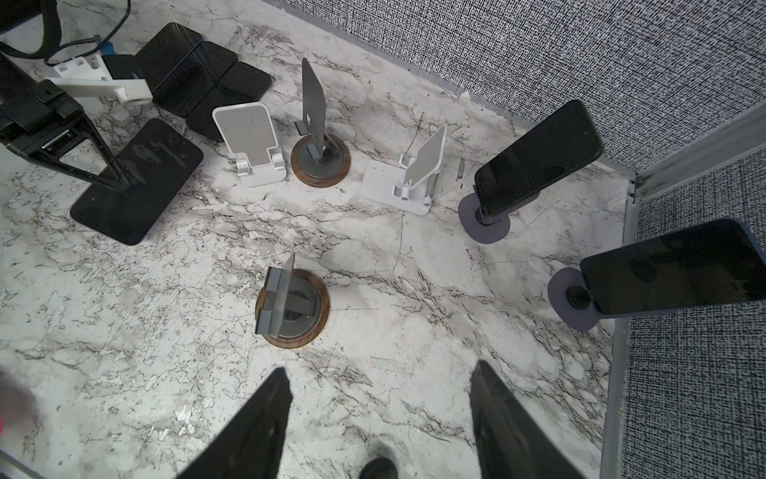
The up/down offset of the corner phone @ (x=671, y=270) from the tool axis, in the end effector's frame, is 7.4 centimeters down.
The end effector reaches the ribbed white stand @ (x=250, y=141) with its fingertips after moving 16.1 centimeters left, 2.3 centimeters up and 32.0 centimeters forward.
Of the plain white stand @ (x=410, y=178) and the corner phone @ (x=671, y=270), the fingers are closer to the plain white stand.
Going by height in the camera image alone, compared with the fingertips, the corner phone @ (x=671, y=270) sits higher.
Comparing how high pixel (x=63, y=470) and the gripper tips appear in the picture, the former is lower.
